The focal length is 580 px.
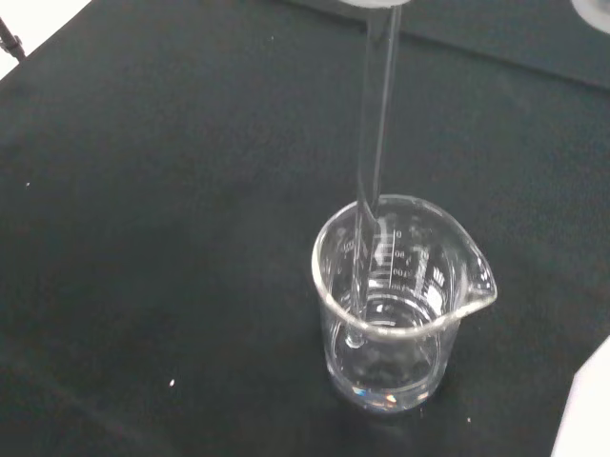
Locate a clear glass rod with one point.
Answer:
(374,124)

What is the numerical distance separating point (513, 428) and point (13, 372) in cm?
26.6

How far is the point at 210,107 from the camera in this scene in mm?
435

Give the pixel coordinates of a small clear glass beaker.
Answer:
(396, 306)

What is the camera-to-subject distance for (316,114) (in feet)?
1.392

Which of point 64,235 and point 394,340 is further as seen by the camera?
point 64,235

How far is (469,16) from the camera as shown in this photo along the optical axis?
47.8cm

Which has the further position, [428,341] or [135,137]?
[135,137]

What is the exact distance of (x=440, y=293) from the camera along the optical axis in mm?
287

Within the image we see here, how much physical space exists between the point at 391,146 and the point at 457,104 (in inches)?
2.47

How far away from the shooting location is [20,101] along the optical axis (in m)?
0.450

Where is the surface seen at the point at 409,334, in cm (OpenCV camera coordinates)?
(3.8, 4.0, 22.0)

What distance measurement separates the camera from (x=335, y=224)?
25.6 centimetres

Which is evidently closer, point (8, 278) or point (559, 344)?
point (559, 344)

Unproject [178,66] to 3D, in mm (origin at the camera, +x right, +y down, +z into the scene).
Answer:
(-102, -129, 463)

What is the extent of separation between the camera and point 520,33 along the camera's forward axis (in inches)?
18.18

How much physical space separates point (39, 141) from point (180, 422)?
241mm

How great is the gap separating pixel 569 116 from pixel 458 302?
0.744 ft

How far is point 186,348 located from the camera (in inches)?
12.81
